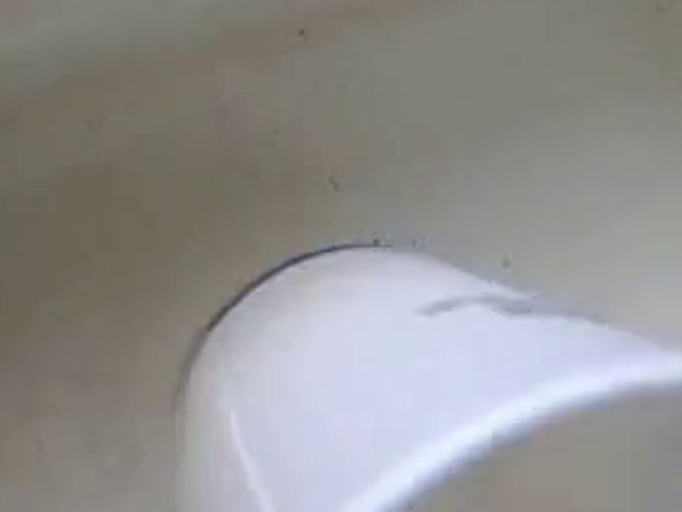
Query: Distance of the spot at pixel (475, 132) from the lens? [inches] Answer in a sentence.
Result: The estimated depth of the spot at pixel (475, 132) from the camera is 9.5 inches.
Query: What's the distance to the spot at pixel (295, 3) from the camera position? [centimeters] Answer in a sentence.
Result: In this image, the depth of the spot at pixel (295, 3) is roughly 23.2 centimeters.
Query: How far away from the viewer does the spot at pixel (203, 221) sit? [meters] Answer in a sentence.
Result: The z-distance from the camera to the spot at pixel (203, 221) is 0.224 meters.
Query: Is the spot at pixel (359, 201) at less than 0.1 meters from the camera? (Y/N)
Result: N
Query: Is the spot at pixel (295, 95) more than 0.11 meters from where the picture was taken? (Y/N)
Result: Y
